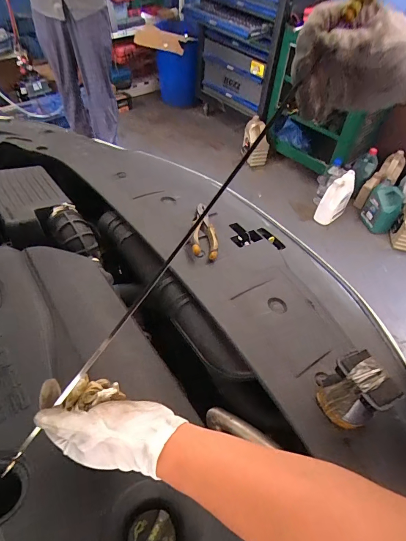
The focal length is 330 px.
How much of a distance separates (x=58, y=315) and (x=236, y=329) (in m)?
0.305

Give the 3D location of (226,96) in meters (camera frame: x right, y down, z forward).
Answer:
(0.182, -1.320, 2.546)

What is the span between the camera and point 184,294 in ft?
2.147

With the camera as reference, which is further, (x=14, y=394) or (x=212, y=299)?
(x=212, y=299)

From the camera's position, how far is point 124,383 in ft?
1.570

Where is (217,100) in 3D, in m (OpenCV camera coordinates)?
(0.108, -1.300, 2.556)

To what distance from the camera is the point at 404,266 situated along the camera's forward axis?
1846mm

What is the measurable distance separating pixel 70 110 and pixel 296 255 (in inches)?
86.82

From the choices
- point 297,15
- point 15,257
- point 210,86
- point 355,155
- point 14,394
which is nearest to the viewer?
point 14,394

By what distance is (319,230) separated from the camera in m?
1.993

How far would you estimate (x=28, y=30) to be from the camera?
2.026 m

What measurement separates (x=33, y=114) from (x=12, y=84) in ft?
0.676

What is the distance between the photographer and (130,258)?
0.765 metres

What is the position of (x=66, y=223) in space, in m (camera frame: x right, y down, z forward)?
(-0.302, -0.104, 0.741)

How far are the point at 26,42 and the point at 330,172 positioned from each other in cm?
203.0

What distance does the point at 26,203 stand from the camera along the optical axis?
743mm

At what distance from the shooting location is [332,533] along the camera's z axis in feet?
0.788

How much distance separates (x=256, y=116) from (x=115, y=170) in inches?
63.12

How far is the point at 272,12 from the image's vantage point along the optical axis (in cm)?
196.2

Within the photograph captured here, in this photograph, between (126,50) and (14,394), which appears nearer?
(14,394)

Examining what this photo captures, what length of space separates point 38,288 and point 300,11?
6.912 feet

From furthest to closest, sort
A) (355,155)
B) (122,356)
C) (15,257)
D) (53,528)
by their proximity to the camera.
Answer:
(355,155)
(15,257)
(122,356)
(53,528)

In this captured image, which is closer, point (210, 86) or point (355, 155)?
point (355, 155)
